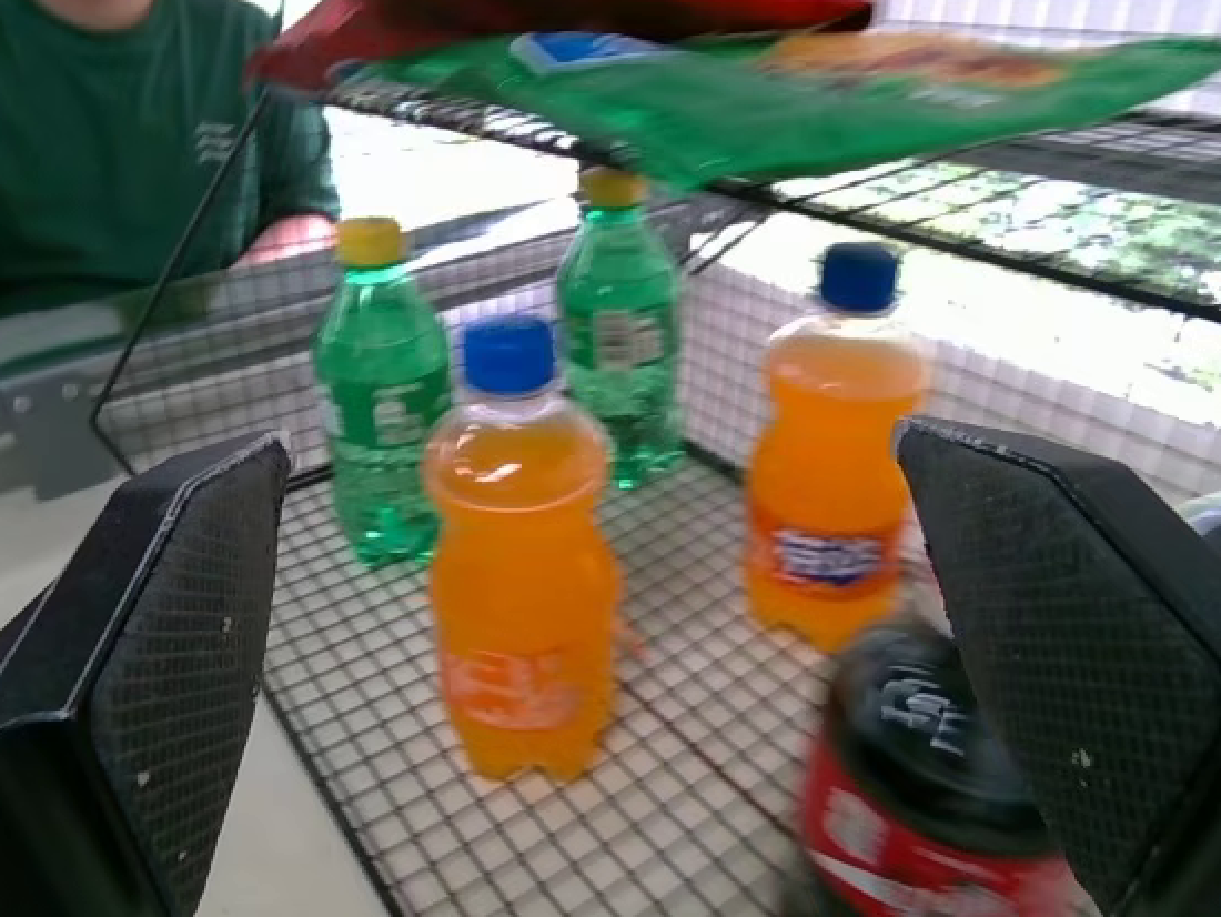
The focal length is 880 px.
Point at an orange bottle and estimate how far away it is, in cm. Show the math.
Location: (525, 587)
Edge pixels: (435, 555), (606, 545)
Apparent span = √((606 - 435)² + (555 - 545)²) = 171 px
True span ≈ 5.2 cm
Depth = focal length · true span / apparent span = 880 · 5.2 / 171 = 26.8 cm
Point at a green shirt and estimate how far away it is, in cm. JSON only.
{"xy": [25, 158], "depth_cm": 78.2}
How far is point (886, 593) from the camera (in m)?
0.330
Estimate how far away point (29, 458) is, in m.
0.450
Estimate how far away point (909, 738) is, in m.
0.185
